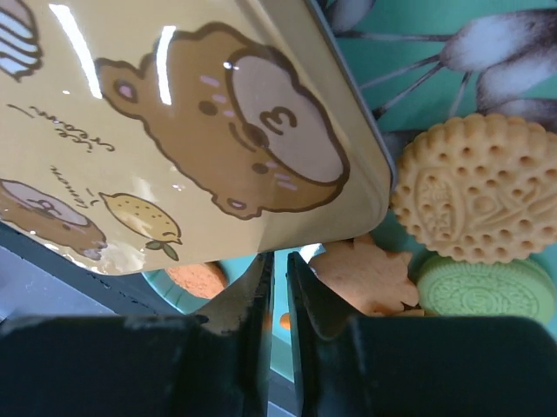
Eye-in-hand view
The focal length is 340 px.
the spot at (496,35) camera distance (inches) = 3.1
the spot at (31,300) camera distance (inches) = 17.3
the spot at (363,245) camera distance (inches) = 4.8
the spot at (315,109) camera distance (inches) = 2.9
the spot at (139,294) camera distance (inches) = 10.9
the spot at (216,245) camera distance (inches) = 5.4
